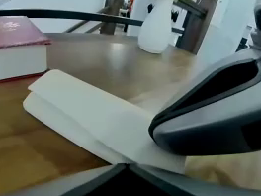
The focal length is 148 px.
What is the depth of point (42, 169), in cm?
9.9
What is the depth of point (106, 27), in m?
2.136
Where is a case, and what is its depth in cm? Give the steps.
Pixel: (86, 111)
Edges: (95, 154), (120, 98)
Apparent size = √((120 - 95)² + (154 - 98)²) = 61 px
Real size ≈ 5.7 cm
Depth = focal length · real size / apparent size = 148 · 5.7 / 61 = 13.8 cm
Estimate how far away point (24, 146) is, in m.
0.110
